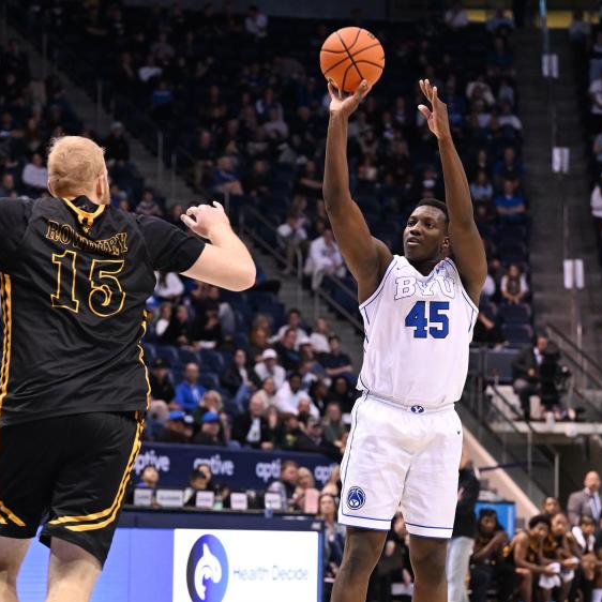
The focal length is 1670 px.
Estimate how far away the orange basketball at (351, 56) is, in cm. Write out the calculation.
Endpoints: (351, 26), (351, 93)
Real size ≈ 28.7 cm
Size in pixels = 93 - 26 = 67 px
Distance = focal length * real size / size in pixels = 1670 * 28.7 / 67 = 715.4 cm
